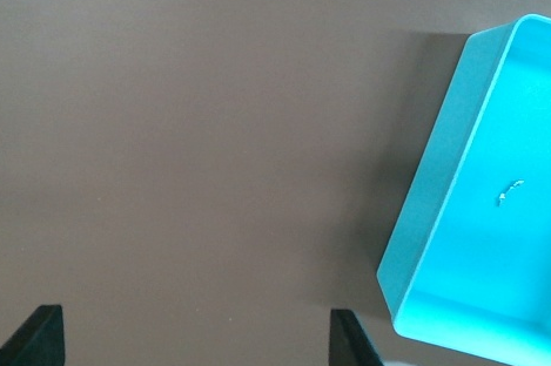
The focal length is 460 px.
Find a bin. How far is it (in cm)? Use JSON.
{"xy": [434, 223], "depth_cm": 43.8}
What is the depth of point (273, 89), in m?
0.506
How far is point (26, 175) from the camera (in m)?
0.532
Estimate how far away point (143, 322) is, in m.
0.567
